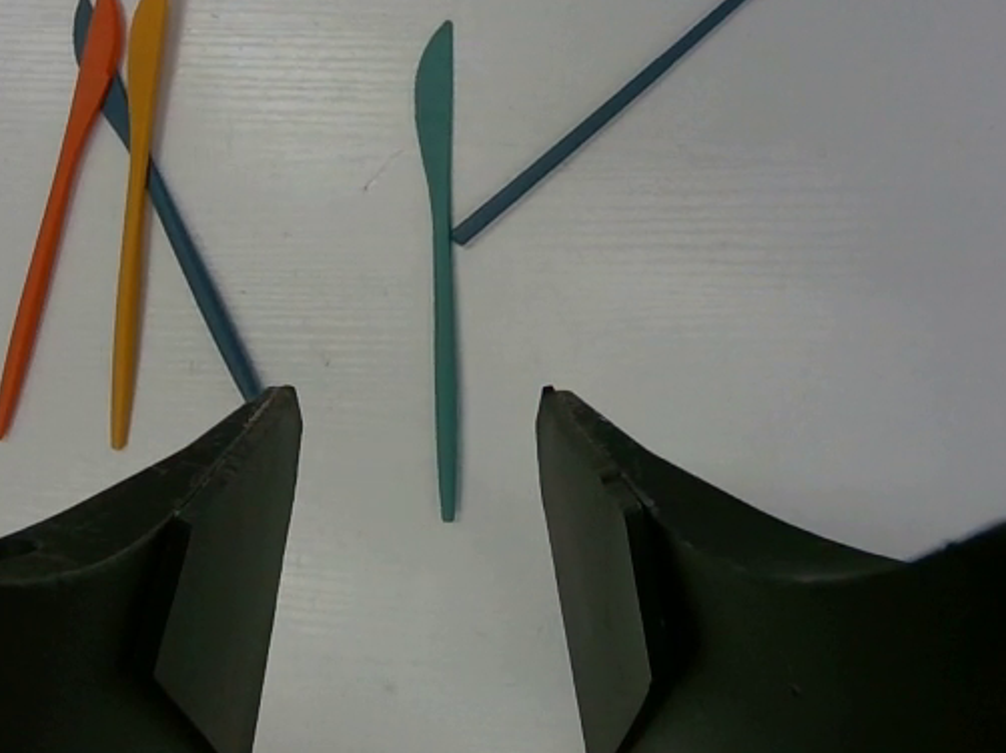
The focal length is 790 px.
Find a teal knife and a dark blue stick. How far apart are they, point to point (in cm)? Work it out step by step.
Teal knife: pixel (435, 63), depth ≈ 29.9 cm
Dark blue stick: pixel (664, 63), depth ≈ 28.9 cm
Offset in the image plane ≈ 8.4 cm
Depth offset = 29.9 − 28.9 = 1.0 cm
Straight-line distance = √(offset in the image plane² + depth offset²) = √(8.4² + 1.0²) = 8.5 cm
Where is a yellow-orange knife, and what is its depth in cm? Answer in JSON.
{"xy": [151, 13], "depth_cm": 30.3}
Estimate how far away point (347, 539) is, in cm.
30.6
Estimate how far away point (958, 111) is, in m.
0.280
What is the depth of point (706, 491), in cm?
9.2
